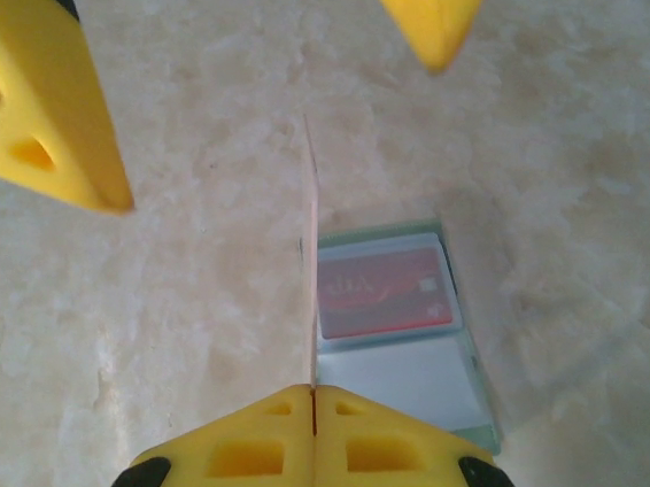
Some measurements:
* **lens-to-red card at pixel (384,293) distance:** 30 cm
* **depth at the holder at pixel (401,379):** 28 cm
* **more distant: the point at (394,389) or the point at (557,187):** The point at (557,187)
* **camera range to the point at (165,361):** 30 cm
